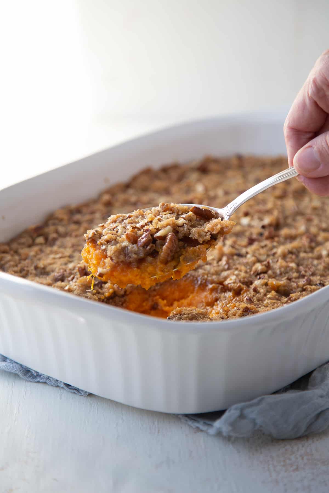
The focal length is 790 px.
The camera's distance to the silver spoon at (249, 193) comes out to 44.2 cm.
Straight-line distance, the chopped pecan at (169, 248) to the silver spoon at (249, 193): 7.1 cm.
